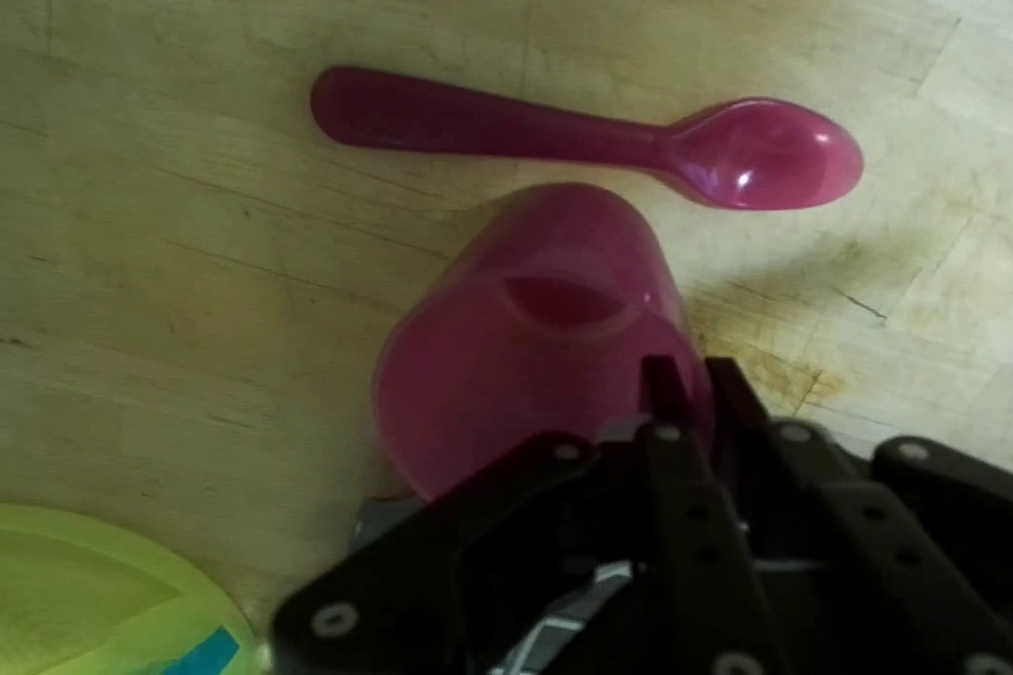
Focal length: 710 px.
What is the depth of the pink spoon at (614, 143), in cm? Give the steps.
Real size ≈ 16.3 cm
Opposite edges: (315, 120), (863, 163)
Size in pixels = sqrt((863 - 315)^2 + (163 - 120)^2) = 550 px
Depth = focal length * real size / size in pixels = 710 * 16.3 / 550 = 21.0 cm
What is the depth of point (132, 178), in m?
0.21
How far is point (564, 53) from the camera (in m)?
0.20
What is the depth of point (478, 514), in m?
0.10
